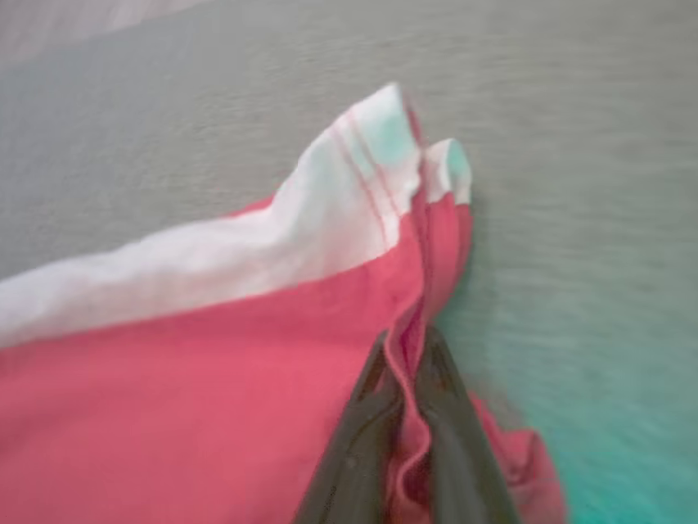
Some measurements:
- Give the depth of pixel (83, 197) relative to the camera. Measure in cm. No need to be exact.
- 19 centimetres
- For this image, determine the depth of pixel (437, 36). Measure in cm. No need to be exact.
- 15 centimetres
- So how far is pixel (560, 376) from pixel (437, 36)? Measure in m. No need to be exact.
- 0.12 metres
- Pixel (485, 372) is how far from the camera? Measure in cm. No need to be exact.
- 9 centimetres
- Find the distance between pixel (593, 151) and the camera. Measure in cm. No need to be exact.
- 11 centimetres
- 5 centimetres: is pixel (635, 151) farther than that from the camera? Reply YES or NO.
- YES
